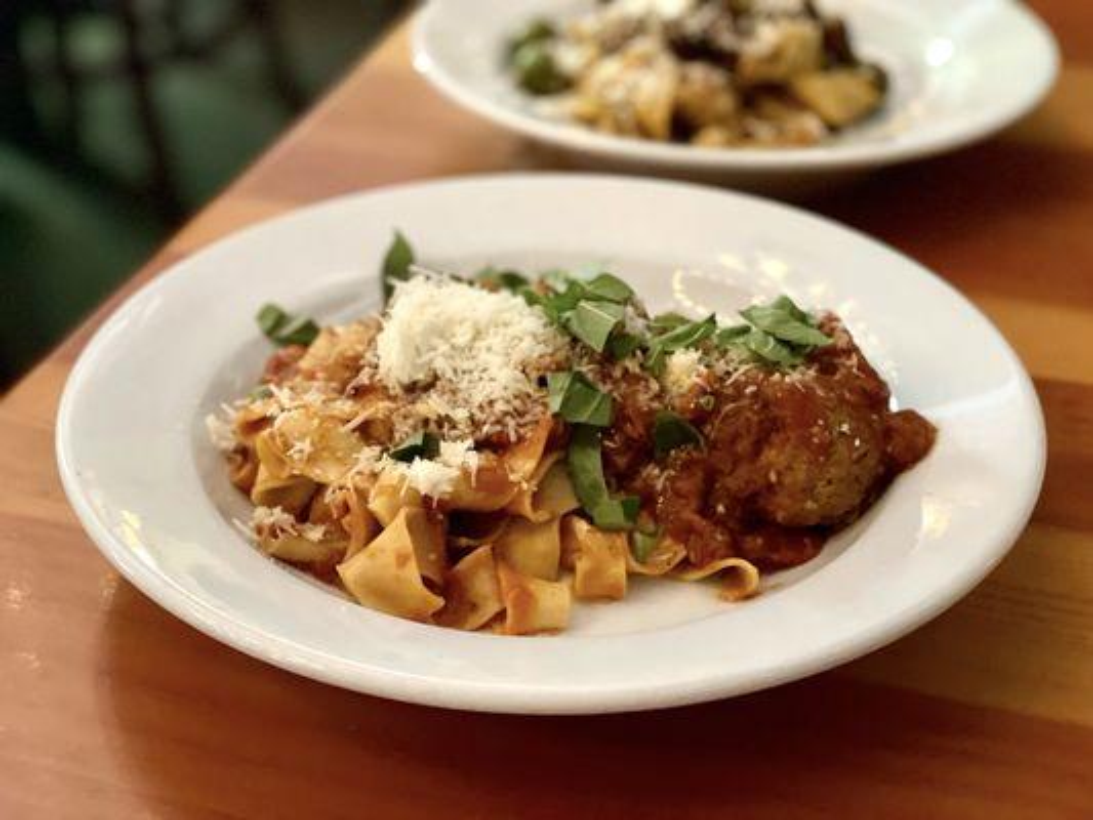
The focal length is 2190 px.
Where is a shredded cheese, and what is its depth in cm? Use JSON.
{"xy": [464, 353], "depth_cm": 63.8}
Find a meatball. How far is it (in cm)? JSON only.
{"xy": [786, 458], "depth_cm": 61.3}
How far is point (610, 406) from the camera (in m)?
0.622
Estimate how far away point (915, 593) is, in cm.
55.5
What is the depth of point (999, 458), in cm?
60.6
